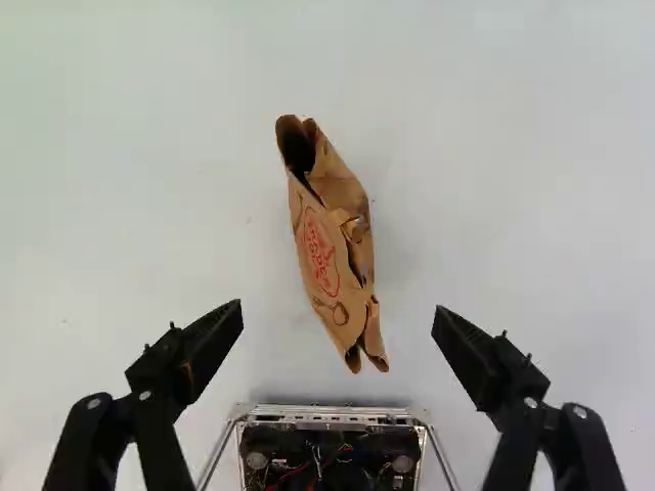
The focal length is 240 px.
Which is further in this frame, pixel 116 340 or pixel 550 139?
pixel 116 340

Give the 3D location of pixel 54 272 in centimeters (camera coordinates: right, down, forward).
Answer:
(-83.7, 5.3, 70.8)

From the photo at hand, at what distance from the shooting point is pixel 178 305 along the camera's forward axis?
71.6 cm

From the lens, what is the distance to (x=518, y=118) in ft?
2.011

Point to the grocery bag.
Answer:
(318, 252)

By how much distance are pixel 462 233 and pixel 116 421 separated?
723 mm

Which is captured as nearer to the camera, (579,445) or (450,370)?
(579,445)

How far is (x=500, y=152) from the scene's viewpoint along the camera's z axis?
0.628 m

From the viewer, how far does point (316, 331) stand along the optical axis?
0.718 meters

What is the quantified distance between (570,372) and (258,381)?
3.150 feet

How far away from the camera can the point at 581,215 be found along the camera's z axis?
653 millimetres

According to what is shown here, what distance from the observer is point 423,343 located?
719 millimetres

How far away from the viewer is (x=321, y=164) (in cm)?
33.2

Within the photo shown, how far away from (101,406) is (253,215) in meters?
0.601

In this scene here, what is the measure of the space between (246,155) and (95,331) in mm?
714

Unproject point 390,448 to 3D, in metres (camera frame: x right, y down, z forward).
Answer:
(0.143, 0.511, 0.639)

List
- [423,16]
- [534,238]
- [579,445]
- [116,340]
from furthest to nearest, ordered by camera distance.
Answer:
[116,340] → [534,238] → [423,16] → [579,445]

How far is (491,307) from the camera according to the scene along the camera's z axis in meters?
0.697
